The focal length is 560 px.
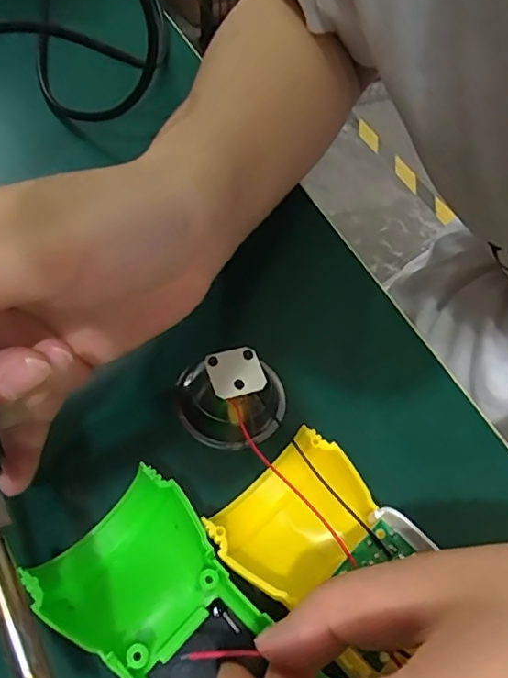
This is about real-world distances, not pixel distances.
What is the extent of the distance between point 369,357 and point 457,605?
0.455 ft

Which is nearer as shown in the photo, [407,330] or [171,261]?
[171,261]

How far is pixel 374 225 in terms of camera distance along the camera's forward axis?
1.35 m

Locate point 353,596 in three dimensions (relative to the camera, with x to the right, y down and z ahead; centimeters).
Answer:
(2.4, 6.4, 14.0)

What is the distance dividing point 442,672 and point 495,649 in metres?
0.01

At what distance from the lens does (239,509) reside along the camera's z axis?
19.7 centimetres

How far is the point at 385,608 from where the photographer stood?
5.22 inches

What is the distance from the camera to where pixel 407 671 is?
0.10 metres

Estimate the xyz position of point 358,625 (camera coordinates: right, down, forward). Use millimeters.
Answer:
(25, 69, 136)

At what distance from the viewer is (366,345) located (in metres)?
0.25

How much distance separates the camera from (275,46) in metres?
0.26

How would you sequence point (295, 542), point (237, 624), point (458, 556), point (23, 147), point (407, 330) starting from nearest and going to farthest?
point (458, 556), point (237, 624), point (295, 542), point (407, 330), point (23, 147)

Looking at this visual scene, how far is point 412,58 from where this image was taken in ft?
0.81

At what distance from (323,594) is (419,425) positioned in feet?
0.34

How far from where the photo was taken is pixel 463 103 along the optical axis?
0.791ft

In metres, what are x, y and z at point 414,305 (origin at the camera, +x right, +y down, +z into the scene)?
(0.102, -0.021, 0.364)

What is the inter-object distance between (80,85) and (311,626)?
347mm

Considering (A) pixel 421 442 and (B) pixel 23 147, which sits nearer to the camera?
(A) pixel 421 442

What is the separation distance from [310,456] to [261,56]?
0.601 ft

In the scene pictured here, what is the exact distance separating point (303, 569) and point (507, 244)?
17.2 cm

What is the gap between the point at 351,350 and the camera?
0.822ft

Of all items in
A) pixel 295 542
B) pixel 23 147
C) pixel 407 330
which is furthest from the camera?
pixel 23 147

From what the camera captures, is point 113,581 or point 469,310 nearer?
point 113,581
